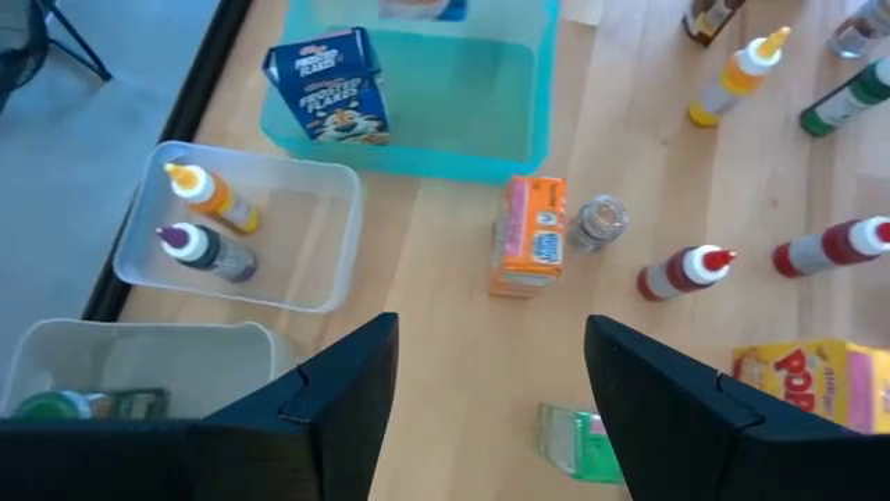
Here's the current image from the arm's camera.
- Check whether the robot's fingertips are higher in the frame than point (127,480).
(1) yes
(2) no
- 1
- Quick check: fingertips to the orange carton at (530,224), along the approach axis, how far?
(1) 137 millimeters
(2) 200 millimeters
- 2
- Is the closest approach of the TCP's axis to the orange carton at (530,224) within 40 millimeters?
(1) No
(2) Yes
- 1
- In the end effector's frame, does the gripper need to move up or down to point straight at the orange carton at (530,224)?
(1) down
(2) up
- 1
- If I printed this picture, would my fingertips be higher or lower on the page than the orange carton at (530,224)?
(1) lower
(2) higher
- 1
